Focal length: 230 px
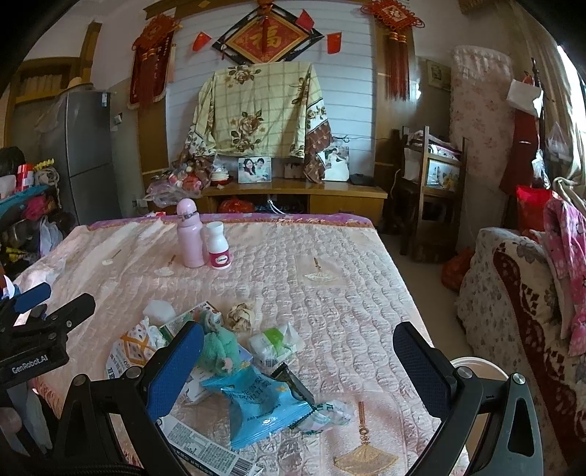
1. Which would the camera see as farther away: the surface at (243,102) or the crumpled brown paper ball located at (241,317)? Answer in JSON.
{"estimate": "surface at (243,102)"}
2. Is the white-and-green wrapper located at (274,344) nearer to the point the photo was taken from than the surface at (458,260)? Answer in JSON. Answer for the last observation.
{"estimate": true}
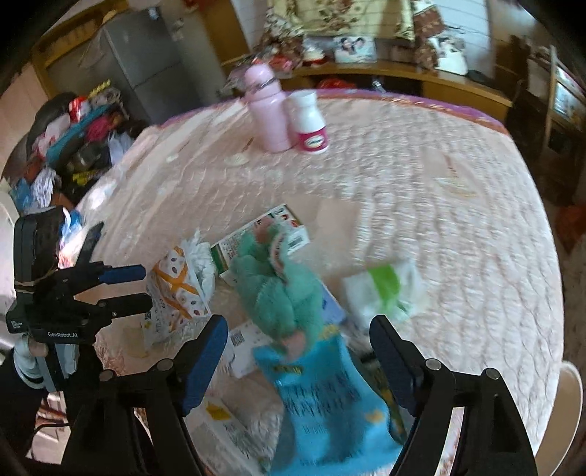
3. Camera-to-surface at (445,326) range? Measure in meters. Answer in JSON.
{"estimate_m": 0.171}
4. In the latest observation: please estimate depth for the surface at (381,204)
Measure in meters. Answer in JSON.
{"estimate_m": 0.263}
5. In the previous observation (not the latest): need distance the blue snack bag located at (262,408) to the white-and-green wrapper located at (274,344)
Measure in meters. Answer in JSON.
{"estimate_m": 0.124}
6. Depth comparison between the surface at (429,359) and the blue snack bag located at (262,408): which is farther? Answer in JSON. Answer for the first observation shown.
{"estimate": "blue snack bag located at (262,408)"}
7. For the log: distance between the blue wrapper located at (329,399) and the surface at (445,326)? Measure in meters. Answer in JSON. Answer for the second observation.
{"estimate_m": 0.127}
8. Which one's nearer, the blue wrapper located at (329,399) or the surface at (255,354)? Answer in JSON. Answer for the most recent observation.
{"estimate": "blue wrapper located at (329,399)"}
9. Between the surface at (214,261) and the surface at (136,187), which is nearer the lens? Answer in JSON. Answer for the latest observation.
{"estimate": "surface at (214,261)"}
